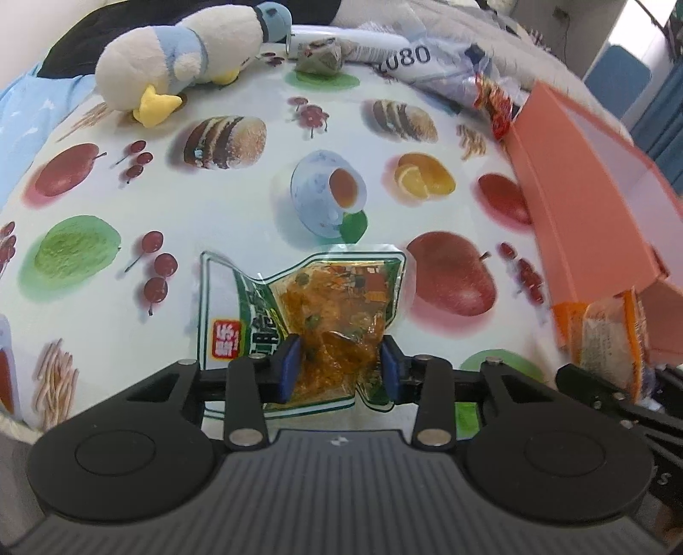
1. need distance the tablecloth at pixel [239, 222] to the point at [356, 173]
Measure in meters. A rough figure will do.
Around 0.12 m, point to point.
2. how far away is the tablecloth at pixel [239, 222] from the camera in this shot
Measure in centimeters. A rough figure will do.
The tablecloth at pixel [239, 222] sits about 24 cm away.
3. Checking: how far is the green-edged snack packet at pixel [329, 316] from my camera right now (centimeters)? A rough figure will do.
Somewhere near 15 cm.
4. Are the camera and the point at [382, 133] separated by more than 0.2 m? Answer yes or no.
yes
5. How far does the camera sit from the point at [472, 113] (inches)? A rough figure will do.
Close to 17 in.
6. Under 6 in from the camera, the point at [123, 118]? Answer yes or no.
no
